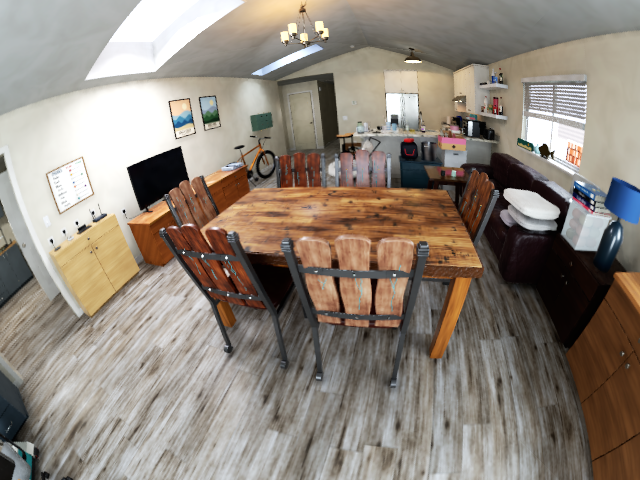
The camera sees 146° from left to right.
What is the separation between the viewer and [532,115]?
213.1 centimetres

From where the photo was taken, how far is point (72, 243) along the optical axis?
1657 mm

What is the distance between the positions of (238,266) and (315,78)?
7.601 metres

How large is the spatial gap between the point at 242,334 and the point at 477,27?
14.071ft

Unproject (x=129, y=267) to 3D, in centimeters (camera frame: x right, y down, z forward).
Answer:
(-230.2, 33.2, 241.1)

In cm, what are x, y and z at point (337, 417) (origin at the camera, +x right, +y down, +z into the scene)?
(9.8, 99.3, 115.8)

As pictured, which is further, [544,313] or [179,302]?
[179,302]

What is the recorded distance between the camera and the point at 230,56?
10.582 feet

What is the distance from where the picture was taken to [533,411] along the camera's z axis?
854 mm

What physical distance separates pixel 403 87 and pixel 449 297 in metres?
6.262

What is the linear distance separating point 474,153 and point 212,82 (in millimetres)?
5202

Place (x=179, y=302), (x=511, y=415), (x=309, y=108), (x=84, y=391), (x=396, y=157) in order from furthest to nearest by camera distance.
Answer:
(x=309, y=108)
(x=396, y=157)
(x=179, y=302)
(x=84, y=391)
(x=511, y=415)

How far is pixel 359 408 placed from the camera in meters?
1.192

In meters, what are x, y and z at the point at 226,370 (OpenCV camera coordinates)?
(-0.641, 0.894, 1.477)

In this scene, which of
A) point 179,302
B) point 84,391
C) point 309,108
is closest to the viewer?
point 84,391

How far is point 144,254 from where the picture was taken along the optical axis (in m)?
2.729

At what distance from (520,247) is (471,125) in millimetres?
3072

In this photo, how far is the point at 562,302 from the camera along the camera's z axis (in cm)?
120.3

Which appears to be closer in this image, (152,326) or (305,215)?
(305,215)

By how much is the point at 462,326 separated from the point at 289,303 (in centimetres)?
138.9

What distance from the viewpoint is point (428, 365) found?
1364 mm

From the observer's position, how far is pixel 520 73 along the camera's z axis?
7.082ft
